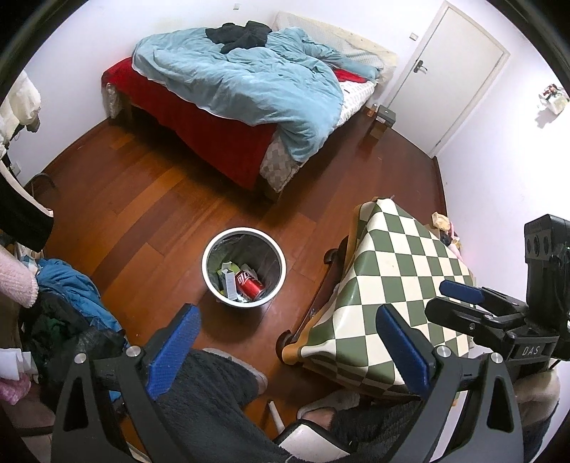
Q1. From this vantage point, how far off is the spot at pixel 315,166 in cm? Leave out the unit.
A1. 138.9

Q2. Checking: how far is the spot at pixel 438,114 from the spot at pixel 339,219 in cm? Leave out the unit.
A2. 219.6

Q3. Say which is more distant from the camera: the spot at pixel 438,114 or the spot at pixel 300,208.
A3. spot at pixel 438,114

Q4. Could you estimate how far the spot at pixel 302,379 is from the camera in cm? Leave out the unit.
A4. 74.5

Q5. From the camera, how far is the spot at pixel 339,219 in cm? Leave out the unit.
A5. 121.0

